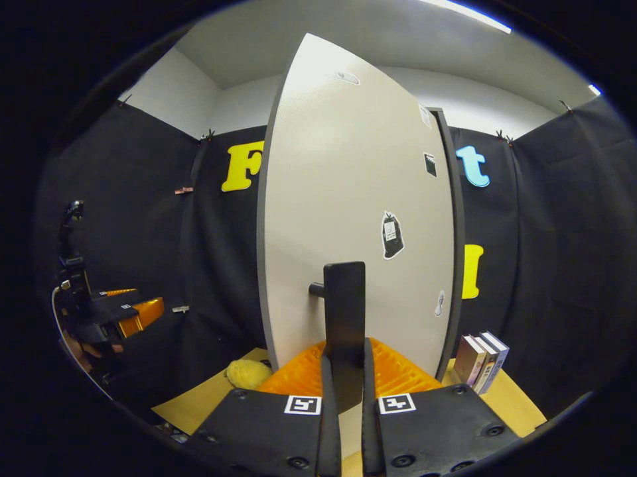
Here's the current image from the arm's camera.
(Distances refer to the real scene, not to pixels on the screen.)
Between the point at x=186, y=166 and the point at x=473, y=379, the distance is 153 centimeters.
The z-distance from the camera to the point at x=215, y=219 is 90 centimeters.
As the crow flies, the point at x=395, y=138 to the point at x=215, y=219 is 90 centimeters.
